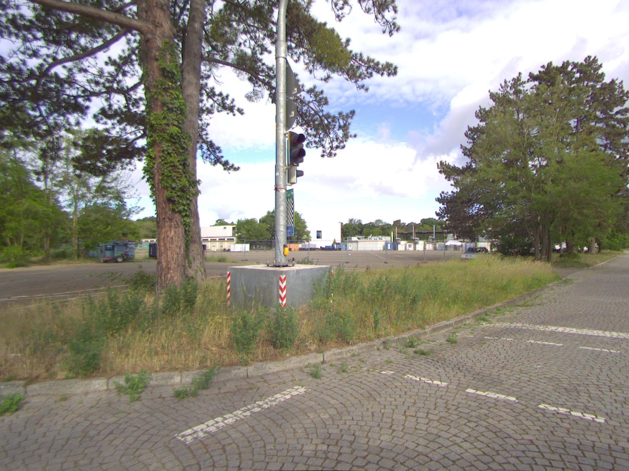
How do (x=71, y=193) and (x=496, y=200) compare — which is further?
(x=496, y=200)

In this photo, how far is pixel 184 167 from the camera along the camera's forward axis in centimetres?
897

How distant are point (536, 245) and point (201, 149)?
94.1 ft

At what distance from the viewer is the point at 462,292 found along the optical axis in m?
9.74

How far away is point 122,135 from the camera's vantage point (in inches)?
526

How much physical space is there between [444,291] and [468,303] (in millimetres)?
599

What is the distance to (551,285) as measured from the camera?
1500 cm

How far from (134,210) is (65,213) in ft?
15.3

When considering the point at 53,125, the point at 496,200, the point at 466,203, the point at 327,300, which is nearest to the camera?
the point at 327,300

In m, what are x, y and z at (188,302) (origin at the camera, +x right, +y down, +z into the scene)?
(-2.12, 1.08, 6.55)

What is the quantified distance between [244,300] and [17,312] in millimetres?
4390

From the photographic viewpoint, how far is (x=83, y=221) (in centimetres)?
2731

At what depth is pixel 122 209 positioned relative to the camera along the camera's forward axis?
30364 mm

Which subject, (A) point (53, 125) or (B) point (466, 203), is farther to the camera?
(B) point (466, 203)

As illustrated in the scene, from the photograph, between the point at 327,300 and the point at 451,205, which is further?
the point at 451,205

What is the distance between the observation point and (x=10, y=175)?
22.9m

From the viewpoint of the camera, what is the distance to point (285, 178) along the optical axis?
23.9 feet

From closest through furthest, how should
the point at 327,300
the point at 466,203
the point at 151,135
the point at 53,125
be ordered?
1. the point at 327,300
2. the point at 151,135
3. the point at 53,125
4. the point at 466,203

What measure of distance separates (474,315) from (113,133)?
12.0 m

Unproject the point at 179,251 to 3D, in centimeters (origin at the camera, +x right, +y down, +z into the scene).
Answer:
(-310, 36, 892)

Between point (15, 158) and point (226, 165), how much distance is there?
53.6ft

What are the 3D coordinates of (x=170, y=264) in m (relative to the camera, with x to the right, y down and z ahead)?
(-3.25, 0.64, 8.78)

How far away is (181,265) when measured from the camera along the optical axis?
8.94m
